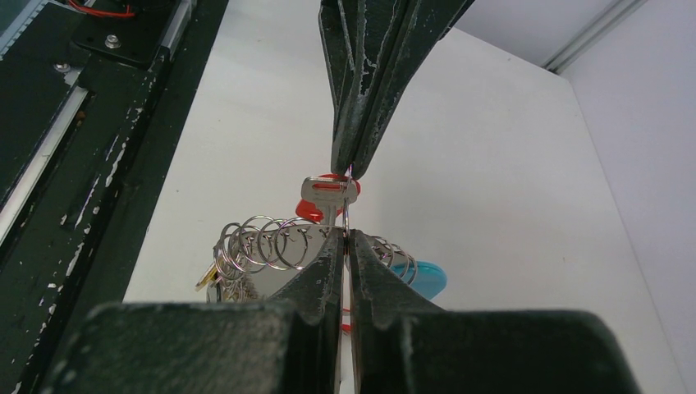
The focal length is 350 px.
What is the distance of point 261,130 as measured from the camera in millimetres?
395

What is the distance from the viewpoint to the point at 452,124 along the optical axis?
0.537 metres

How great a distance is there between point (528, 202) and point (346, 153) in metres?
0.475

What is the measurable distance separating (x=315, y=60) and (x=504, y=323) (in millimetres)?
492

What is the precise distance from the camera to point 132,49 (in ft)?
1.204

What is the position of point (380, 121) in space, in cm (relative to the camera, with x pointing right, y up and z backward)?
(1.1, 2.8, -12.9)

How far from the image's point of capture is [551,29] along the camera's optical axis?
0.742 meters

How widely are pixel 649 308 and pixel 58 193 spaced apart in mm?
746

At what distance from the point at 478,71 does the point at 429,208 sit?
33.9 centimetres

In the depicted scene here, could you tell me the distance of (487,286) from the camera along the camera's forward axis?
422 millimetres

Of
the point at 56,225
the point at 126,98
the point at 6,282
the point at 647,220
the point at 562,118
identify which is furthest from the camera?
the point at 562,118

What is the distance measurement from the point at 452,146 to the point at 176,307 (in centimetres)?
51.5

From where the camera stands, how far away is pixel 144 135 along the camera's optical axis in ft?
1.140

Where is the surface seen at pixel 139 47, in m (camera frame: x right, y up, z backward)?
(-0.225, 0.160, -0.372)

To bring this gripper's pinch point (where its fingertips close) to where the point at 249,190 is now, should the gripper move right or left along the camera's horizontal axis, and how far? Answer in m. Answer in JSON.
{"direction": "left", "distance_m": 0.102}

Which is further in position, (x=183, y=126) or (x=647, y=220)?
(x=647, y=220)

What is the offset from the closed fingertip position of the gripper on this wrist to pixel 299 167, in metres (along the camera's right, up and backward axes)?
(-0.056, 0.051, -0.244)

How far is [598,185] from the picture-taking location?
0.622 metres

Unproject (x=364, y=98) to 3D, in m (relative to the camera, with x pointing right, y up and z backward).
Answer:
(0.004, 0.035, -0.126)

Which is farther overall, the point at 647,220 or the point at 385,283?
the point at 647,220

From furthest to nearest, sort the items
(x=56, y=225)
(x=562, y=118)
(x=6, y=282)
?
(x=562, y=118) > (x=56, y=225) > (x=6, y=282)

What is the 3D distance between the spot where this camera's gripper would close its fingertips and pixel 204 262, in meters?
0.209

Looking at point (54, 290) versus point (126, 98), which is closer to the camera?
point (54, 290)

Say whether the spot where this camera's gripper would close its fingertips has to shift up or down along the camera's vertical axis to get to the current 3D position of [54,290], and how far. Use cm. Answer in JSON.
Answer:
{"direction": "down", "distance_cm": 5.1}

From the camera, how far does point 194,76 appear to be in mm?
399

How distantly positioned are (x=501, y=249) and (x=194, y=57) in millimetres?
447

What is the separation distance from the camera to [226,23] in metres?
0.448
